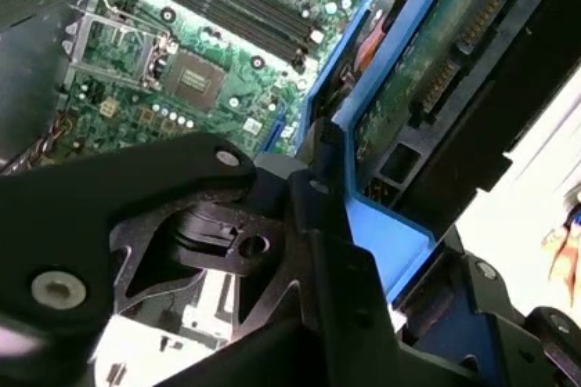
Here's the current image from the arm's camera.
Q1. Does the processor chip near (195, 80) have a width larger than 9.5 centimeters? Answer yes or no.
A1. no

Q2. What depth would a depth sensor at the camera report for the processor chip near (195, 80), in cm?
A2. around 43.4 centimeters

